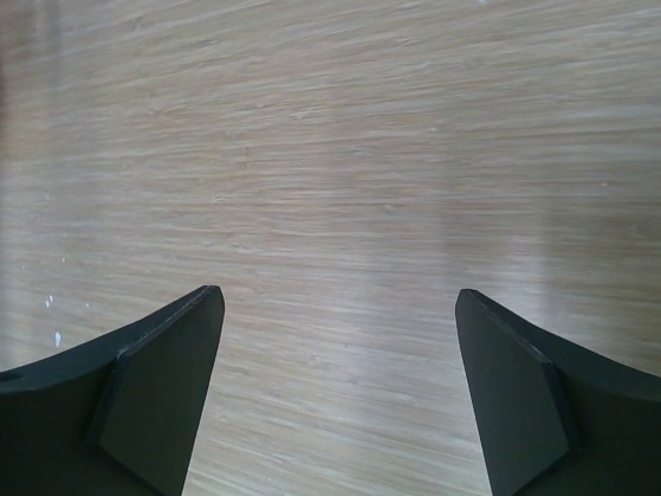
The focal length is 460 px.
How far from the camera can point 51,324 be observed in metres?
0.52

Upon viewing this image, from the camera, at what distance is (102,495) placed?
8.1 cm

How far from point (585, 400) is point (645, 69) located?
23.7 centimetres

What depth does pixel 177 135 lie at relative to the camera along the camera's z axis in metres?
0.41

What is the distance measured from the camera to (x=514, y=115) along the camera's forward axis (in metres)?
0.27

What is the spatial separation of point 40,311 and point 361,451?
409mm

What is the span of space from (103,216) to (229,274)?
17.2cm

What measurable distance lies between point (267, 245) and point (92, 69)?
272 mm

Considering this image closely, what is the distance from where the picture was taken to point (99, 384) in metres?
0.08

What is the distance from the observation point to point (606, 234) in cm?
24.7

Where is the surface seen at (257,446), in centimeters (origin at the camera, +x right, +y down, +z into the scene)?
(-6.0, 16.4, 38.3)

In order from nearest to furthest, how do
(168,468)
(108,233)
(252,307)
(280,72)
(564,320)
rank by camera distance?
(168,468) → (564,320) → (280,72) → (252,307) → (108,233)

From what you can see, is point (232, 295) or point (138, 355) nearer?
point (138, 355)

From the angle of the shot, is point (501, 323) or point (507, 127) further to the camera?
point (507, 127)

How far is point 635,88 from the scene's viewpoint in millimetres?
236

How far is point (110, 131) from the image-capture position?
0.45m

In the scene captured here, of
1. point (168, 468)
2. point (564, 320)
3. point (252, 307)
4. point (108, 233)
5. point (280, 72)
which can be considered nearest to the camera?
point (168, 468)

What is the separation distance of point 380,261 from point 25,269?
449 mm

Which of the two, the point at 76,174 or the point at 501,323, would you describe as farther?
the point at 76,174

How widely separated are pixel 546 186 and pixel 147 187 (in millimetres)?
338

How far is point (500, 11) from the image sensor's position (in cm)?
26.7

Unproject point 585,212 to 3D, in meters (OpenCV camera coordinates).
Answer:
(0.142, -0.020, 0.252)

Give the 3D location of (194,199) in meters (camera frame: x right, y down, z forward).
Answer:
(-0.116, -0.042, 0.400)
